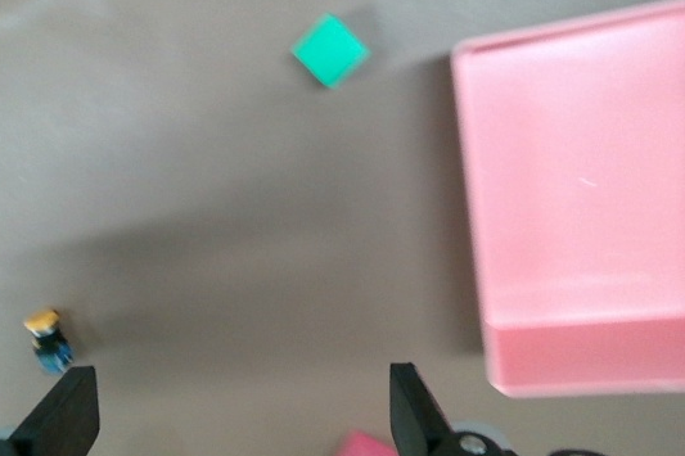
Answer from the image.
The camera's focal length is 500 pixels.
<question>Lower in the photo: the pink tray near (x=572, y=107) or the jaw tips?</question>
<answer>the jaw tips</answer>
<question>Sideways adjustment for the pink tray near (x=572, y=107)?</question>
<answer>12 in to the right</answer>
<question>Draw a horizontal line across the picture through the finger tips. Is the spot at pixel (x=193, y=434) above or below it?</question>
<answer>below</answer>
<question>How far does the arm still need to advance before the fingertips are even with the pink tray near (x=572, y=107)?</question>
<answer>about 13 in</answer>
